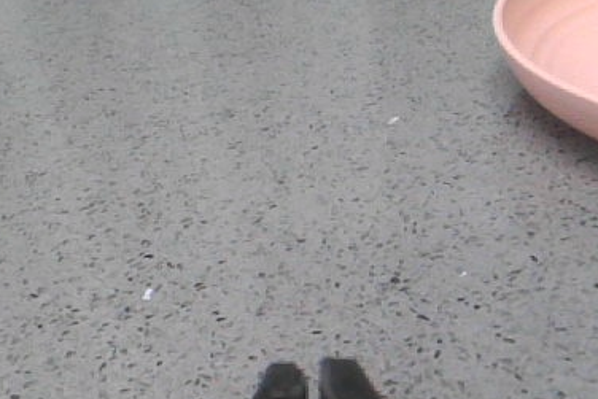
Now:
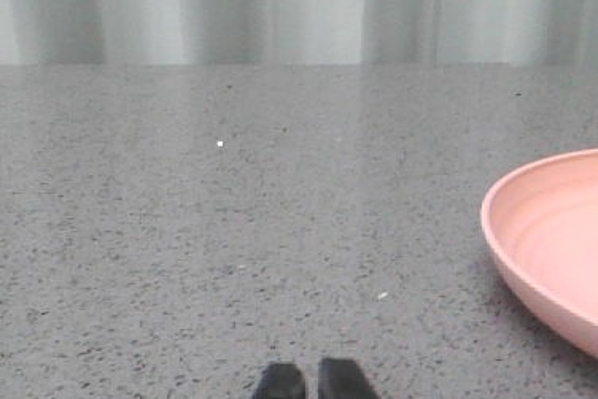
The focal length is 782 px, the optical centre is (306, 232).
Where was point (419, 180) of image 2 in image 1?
[427, 2]
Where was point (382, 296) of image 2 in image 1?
[393, 121]
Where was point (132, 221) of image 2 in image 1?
[126, 77]
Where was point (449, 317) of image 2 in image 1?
[465, 133]
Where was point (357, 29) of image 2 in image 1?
out of view
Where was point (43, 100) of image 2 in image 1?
out of view
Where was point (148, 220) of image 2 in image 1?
[142, 73]
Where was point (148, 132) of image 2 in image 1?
out of view
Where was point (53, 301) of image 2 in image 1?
[50, 161]
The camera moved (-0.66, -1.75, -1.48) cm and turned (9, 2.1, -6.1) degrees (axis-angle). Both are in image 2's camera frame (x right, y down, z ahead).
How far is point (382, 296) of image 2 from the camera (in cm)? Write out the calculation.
Same point in image 1: (393, 121)
Lens distortion: small
Corrected for the turn = (393, 121) rotated by (-9, -2.1, 6.1) degrees = (368, 253)
Disparity in y = 253 − 296 = -43 px
Pixels from centre = 253 − 232 = 21 px
Depth = (focal length × move down − pixels from centre × move ahead) / disparity = (782 × (-1.75) − 21 × (-1.48)) / (-43) = (-1368.5 − (-31.08)) / (-43) = -1337.42 / (-43) = 31.1 cm
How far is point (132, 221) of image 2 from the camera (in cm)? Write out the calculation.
Same point in image 1: (126, 77)
Lens distortion: small
Corrected for the turn = (126, 77) rotated by (-9, -2.1, 6.1) degrees = (110, 181)
Disparity in y = 181 − 221 = -40 px
Pixels from centre = 181 − 232 = -51 px
Depth = (focal length × move down − pixels from centre × move ahead) / disparity = (782 × (-1.75) − (-51) × (-1.48)) / (-40) = (-1368.5 − 75.48) / (-40) = -1443.98 / (-40) = 36.1 cm
